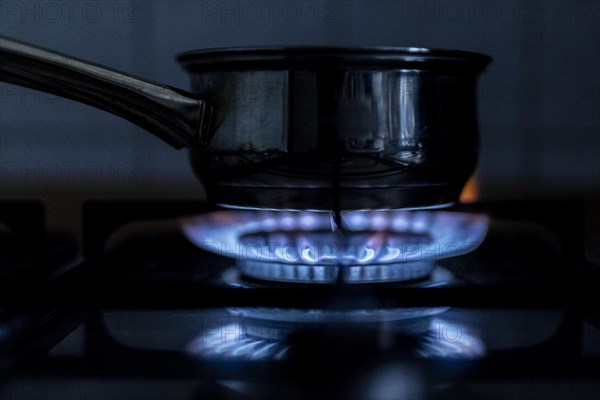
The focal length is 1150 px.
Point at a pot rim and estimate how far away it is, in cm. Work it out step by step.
Pixel: (333, 58)
Edge pixels: (177, 58), (489, 58)
Size in the image = 489 - 177 = 312 px
Real size ≈ 16.0 cm
Distance from the camera = focal length × real size / size in the image = 1150 × 16.0 / 312 = 59.0 cm
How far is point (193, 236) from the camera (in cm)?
69.5
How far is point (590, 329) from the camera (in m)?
0.546
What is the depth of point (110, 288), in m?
0.594
